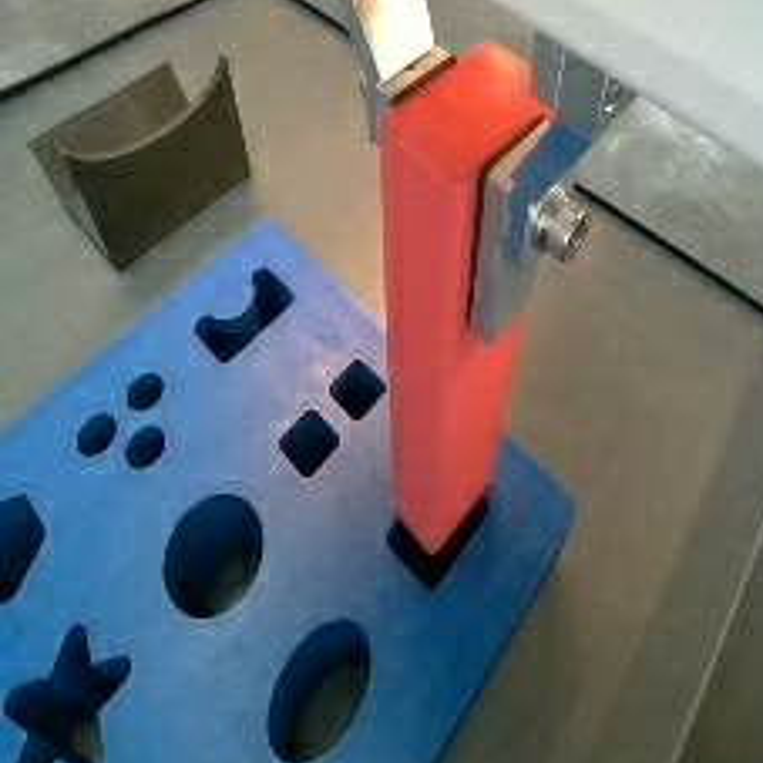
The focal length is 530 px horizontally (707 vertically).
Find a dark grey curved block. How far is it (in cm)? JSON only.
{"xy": [139, 163], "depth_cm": 35.5}
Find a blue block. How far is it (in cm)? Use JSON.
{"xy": [196, 522], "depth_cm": 24.4}
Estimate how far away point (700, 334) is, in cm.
35.7
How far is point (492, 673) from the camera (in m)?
0.253
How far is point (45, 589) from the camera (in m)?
0.219
